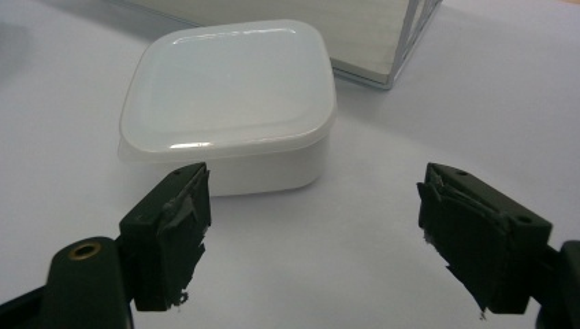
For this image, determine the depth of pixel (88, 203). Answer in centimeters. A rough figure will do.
approximately 22 cm
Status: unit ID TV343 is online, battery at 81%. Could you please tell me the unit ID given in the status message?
The unit ID is TV343.
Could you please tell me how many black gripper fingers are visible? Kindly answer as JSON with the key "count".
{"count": 2}
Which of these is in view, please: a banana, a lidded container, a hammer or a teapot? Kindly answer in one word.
Container
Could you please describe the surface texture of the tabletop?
The tabletop looks plain and smooth, with no obvious pattern.
